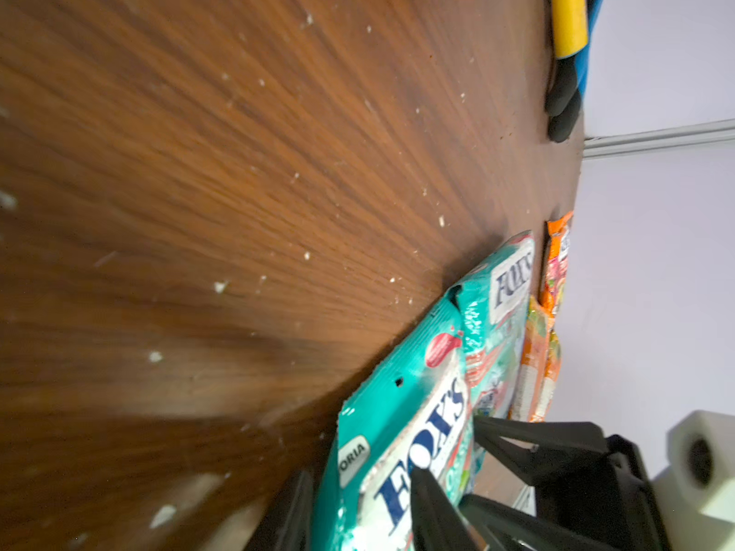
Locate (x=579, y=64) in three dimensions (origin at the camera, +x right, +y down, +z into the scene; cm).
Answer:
(21.7, -20.3, 33.8)

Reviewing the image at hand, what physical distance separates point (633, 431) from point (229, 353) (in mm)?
791

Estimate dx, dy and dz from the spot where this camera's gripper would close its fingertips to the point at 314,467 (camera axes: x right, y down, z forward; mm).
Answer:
(-16, 10, 16)

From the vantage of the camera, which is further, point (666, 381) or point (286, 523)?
point (666, 381)

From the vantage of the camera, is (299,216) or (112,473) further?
(299,216)

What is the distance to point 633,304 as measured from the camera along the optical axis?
638 millimetres

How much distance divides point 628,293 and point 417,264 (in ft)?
2.304

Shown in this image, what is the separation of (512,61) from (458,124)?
11.9cm

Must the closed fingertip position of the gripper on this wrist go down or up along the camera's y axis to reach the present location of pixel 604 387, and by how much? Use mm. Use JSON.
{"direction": "down", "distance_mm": 157}

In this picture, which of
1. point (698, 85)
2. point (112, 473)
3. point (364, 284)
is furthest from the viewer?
point (698, 85)

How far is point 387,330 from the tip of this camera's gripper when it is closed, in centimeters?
5.8

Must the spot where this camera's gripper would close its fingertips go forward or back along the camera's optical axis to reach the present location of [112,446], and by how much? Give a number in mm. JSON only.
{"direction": "back", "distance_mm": 33}

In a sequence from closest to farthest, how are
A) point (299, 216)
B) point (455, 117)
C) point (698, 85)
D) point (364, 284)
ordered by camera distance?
point (299, 216) < point (364, 284) < point (455, 117) < point (698, 85)

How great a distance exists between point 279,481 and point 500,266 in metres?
0.169

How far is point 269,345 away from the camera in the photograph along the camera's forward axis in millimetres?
88

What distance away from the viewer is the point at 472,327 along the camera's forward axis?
183mm

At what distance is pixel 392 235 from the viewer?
137 mm

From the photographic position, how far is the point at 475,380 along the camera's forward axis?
0.636ft

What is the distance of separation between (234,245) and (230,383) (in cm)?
3.4

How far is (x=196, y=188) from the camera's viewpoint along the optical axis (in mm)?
69

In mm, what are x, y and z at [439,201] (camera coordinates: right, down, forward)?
(39, -37, 171)

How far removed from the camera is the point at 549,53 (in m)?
0.356

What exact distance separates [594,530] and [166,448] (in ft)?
0.750

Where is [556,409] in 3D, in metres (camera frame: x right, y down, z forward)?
(0.403, 0.270, 0.661)

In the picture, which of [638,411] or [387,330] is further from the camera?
[638,411]

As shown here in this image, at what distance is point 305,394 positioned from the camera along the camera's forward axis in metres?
0.102

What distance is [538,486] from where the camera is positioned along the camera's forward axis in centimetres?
22.0
